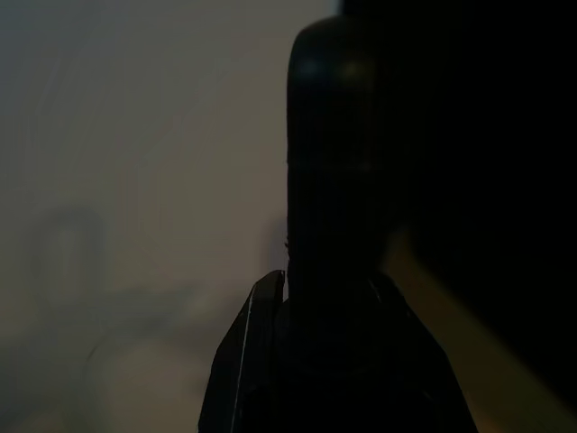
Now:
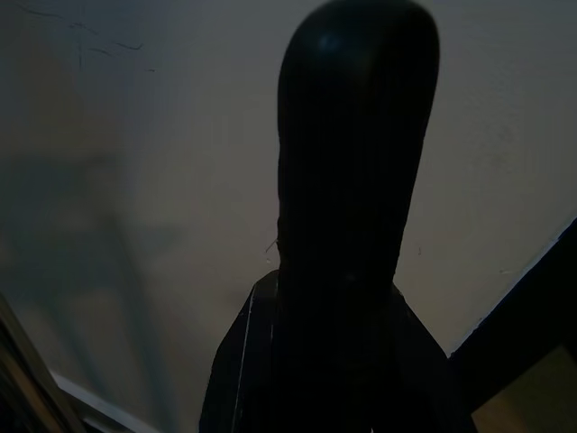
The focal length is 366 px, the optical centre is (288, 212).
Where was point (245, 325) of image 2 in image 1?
on the gripper
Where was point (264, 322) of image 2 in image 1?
on the gripper
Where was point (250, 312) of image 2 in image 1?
on the gripper
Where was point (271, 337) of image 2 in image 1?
on the gripper
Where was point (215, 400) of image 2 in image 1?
on the gripper
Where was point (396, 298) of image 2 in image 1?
on the gripper
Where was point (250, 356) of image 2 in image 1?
on the gripper
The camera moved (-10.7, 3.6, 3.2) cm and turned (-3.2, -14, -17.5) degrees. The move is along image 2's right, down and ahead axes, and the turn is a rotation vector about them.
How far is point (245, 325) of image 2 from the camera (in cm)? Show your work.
Same point in image 1: it moves with the camera, so can't triangulate
Depth by eye: about 7.6 cm
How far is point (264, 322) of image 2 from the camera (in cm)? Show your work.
Same point in image 1: it moves with the camera, so can't triangulate
Depth by eye: about 7.5 cm
